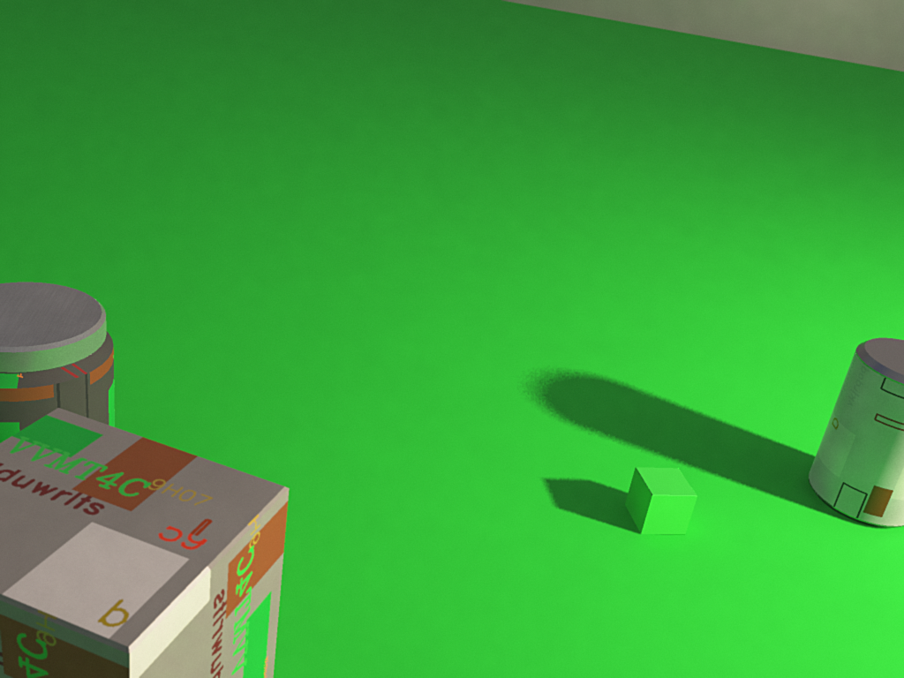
Estimate the camera's range to the block at (x=660, y=500). (in inches) Answer: 22.2 inches
Quick sanity check: pixel (x=1, y=271) more than 75 inches out from the camera? Answer: No
For pixel (x=862, y=493) and pixel (x=436, y=143), which is farther from the camera? Answer: Pixel (x=436, y=143)
How far is pixel (x=862, y=493) away from the block at (x=660, y=500)? (in inches) Answer: 5.9 inches
If I'm looking through this camera, how far away is pixel (x=131, y=474)? (in inches) Answer: 8.9 inches
Looking at this photo, what's the depth of pixel (x=880, y=467)? (in inches) Answer: 23.5 inches
Distance of pixel (x=674, y=473) from the lens? (in inches) Answer: 23.1 inches
Depth to pixel (x=828, y=478), please. (in inches) Answer: 24.7 inches
